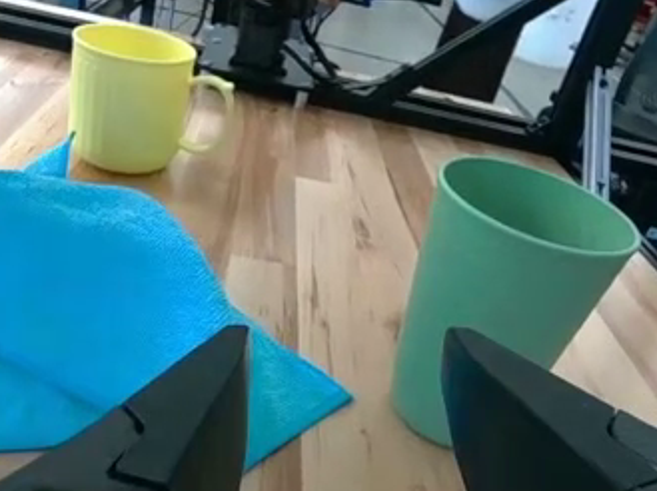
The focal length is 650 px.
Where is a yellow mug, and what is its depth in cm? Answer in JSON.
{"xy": [136, 90], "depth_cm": 43.8}
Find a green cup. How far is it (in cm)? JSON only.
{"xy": [514, 304], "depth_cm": 25.2}
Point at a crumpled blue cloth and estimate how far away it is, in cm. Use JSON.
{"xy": [36, 322], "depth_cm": 28.8}
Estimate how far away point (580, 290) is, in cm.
24.6
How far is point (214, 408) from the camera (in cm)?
7.6
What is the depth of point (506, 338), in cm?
26.3
